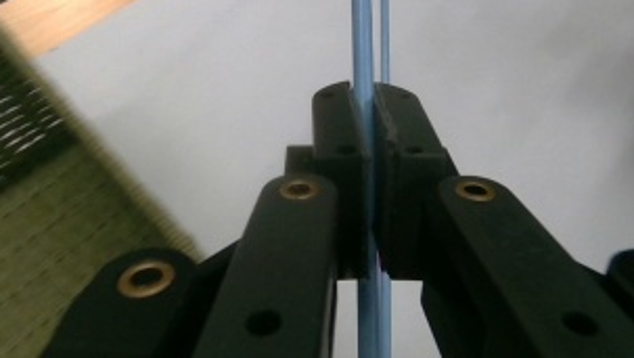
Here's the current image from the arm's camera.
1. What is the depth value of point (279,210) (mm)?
Its depth is about 76 mm.
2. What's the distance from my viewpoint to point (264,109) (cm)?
37.8 cm or so.
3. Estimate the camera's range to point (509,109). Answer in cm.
About 39.8 cm from the camera.
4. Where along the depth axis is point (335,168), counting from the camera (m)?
0.089 m from the camera.
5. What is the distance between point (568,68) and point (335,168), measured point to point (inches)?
Estimated: 16.9 in.
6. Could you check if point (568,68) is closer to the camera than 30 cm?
no
